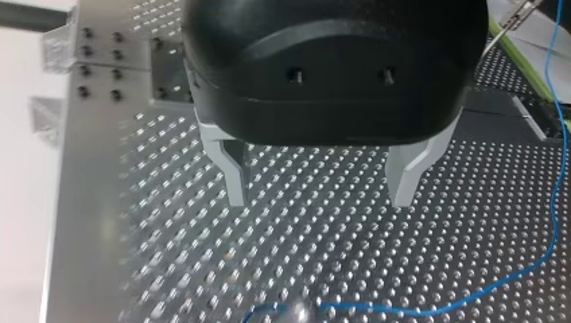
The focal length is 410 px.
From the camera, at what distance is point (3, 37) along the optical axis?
44.4 centimetres

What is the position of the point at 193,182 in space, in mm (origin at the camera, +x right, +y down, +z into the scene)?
(-90, 8, 381)

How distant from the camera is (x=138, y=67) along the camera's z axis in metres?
0.443

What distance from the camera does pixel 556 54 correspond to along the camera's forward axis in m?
0.972

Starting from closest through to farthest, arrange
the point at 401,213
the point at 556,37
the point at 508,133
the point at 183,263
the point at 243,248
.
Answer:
the point at 183,263 < the point at 243,248 < the point at 401,213 < the point at 508,133 < the point at 556,37

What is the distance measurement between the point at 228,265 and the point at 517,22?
57.6cm

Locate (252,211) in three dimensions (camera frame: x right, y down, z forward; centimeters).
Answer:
(-3.5, 3.6, 38.5)

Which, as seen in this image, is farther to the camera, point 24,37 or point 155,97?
point 24,37

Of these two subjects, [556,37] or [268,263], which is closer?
[268,263]

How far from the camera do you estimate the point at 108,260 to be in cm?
31.1

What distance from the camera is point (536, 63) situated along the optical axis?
0.875m

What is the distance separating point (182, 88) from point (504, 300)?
1.346 feet

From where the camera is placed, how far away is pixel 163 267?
32.4cm

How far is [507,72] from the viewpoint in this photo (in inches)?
31.13

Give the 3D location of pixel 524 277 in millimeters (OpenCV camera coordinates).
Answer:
(265, 117, 465)

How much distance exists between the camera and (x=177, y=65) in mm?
461

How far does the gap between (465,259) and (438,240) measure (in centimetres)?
3.4

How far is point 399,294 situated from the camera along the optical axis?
0.390m

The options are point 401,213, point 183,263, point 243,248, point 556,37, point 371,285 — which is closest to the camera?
point 183,263

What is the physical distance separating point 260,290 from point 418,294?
0.160 m

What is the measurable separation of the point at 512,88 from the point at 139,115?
2.191ft

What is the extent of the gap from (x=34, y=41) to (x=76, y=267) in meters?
0.298

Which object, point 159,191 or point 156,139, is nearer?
point 159,191
